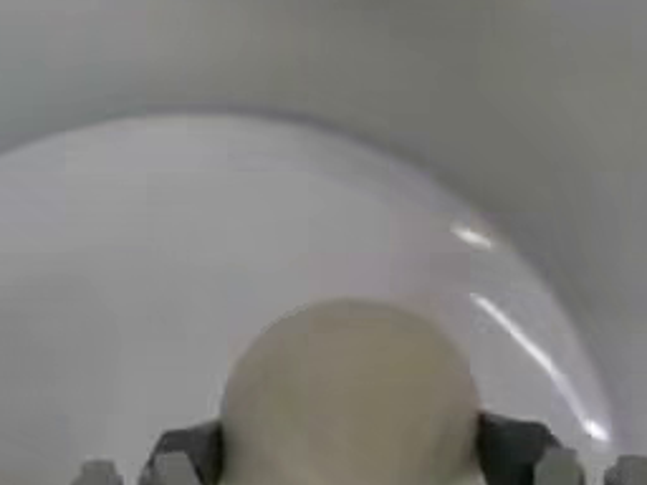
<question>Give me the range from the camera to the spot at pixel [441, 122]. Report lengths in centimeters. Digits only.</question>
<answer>31.8</answer>
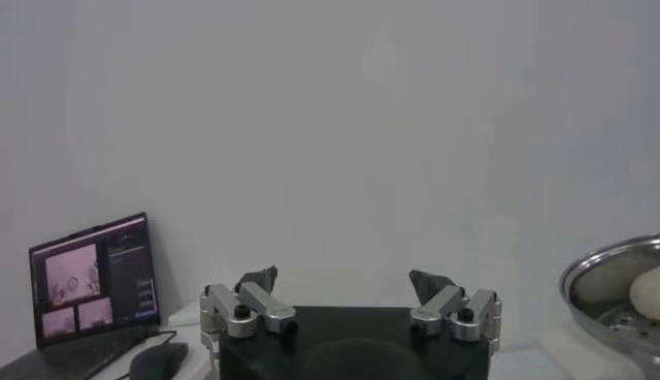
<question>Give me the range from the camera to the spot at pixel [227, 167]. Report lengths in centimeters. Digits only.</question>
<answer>73.2</answer>
